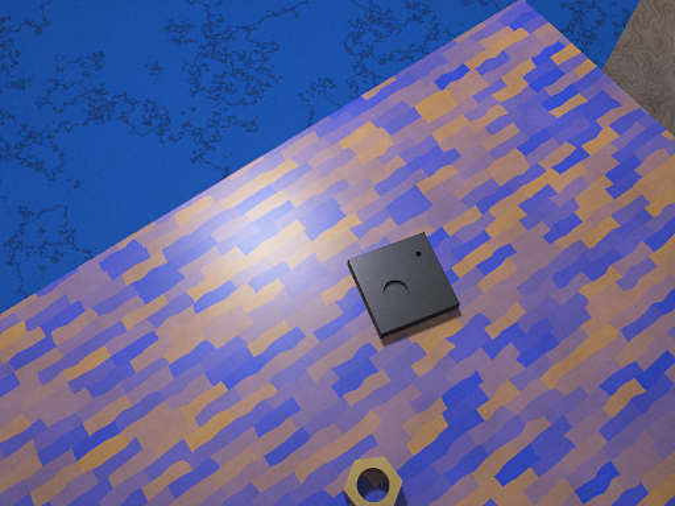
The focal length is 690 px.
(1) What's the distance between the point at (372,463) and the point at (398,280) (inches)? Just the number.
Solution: 5.0
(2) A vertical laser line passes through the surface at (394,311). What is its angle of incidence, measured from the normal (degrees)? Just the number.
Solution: 0
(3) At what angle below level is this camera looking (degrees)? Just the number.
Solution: 66
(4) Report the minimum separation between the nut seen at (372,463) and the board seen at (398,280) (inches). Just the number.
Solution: 3.2
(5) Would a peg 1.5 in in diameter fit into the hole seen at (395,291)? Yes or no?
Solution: no
